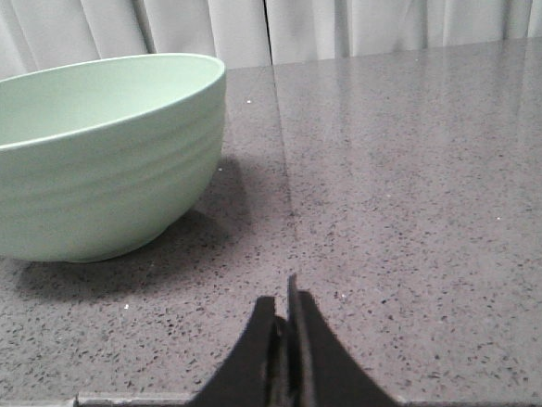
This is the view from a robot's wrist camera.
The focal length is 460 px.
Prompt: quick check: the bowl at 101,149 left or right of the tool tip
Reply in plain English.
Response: Left, that's it.

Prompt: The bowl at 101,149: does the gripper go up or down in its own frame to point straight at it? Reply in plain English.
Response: Move the gripper up.

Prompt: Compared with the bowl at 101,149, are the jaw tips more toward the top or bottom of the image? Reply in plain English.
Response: The jaw tips are nearer the bottom of the image than the bowl at 101,149.

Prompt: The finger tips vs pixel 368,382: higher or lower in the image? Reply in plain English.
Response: In the image, the finger tips appear higher than pixel 368,382.

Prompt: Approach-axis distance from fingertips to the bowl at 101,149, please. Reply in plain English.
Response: 0.104 meters or so.

